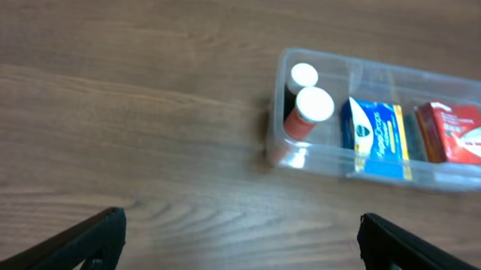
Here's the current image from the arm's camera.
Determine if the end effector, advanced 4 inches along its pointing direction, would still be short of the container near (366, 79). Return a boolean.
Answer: True
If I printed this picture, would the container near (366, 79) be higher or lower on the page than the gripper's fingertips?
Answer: Higher.
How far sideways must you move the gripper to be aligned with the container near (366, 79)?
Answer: 6.6 inches right.
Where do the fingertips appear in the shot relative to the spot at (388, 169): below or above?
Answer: Below.
